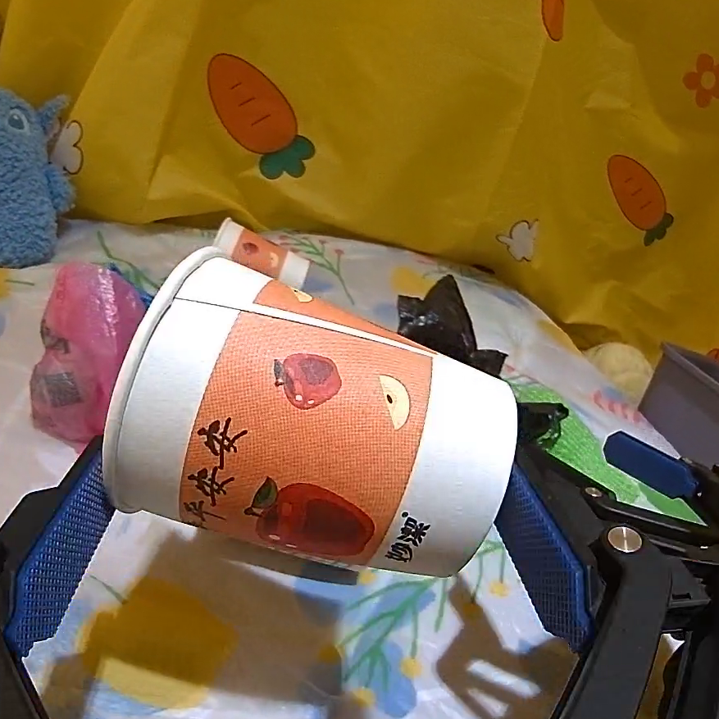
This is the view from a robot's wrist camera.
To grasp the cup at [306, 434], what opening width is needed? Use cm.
approx. 5.5 cm
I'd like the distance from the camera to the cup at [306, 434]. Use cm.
approx. 9.2 cm
